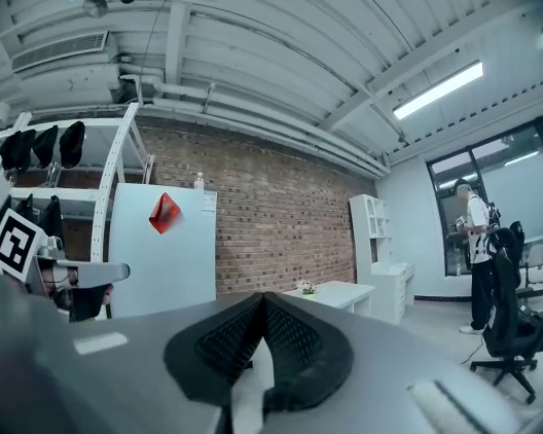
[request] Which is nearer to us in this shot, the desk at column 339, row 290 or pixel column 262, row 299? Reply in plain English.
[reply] Of the desk at column 339, row 290 and pixel column 262, row 299, the camera is closer to pixel column 262, row 299.
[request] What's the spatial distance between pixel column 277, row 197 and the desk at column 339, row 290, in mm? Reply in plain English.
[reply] The actual distance between pixel column 277, row 197 and the desk at column 339, row 290 is close to 1187mm.
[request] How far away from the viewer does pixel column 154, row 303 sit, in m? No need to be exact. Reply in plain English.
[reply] From the lens, pixel column 154, row 303 is about 0.54m away.
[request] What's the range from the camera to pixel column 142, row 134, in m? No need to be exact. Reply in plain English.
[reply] The distance between the lens and pixel column 142, row 134 is 1.13m.
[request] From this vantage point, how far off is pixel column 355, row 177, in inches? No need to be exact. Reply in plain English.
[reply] From where the picture was taken, pixel column 355, row 177 is about 104in away.
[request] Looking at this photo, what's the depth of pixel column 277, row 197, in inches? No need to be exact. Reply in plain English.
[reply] The z-distance from the camera to pixel column 277, row 197 is 67in.
